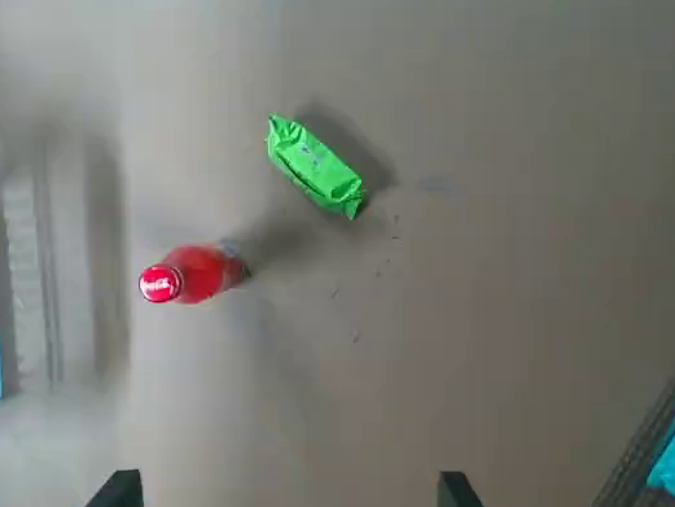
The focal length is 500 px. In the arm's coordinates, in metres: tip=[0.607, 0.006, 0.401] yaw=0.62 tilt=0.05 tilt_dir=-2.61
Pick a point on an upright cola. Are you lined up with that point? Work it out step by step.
Upright cola: at (183, 280)
Spot straight below the gripper: (333, 310)
Error right in the picture ≈ -0.109 m
Error up in the picture ≈ 0.045 m
Picture right, in the arm's axes = (cos(yaw), sin(yaw)) = (cos(0.62), sin(0.62)) = (0.814, 0.581)
Picture up, in the arm's axes = (-sin(yaw), cos(yaw)) = (-0.581, 0.814)
Move = error right · picture right + error up · picture up = -0.109 · (0.814, 0.581) + 0.045 · (-0.581, 0.814) = (-0.115, -0.027) m
New position = tip + move = (0.607, 0.006) + (-0.115, -0.027) = (0.492, -0.021) m
Length of the move = √((-0.115)² + (-0.027)²) = 0.118 m
Lined up (within 0.02 m)? 0.118 ≥ 0.02, so no
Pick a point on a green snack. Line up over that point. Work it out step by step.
Green snack: at (315, 167)
Spot straight below the gripper: (333, 310)
Error right in the picture ≈ -0.014 m
Error up in the picture ≈ 0.144 m
Picture right, in the arm's axes = (cos(yaw), sin(yaw)) = (cos(0.62), sin(0.62)) = (0.814, 0.581)
Picture up, in the arm's axes = (-sin(yaw), cos(yaw)) = (-0.581, 0.814)
Move = error right · picture right + error up · picture up = -0.014 · (0.814, 0.581) + 0.144 · (-0.581, 0.814) = (-0.095, 0.109) m
New position = tip + move = (0.607, 0.006) + (-0.095, 0.109) = (0.512, 0.115) m
Length of the move = √((-0.095)² + 0.109²) = 0.145 m
Already lined up (within 0.02 m)? 0.145 ≥ 0.02, so no
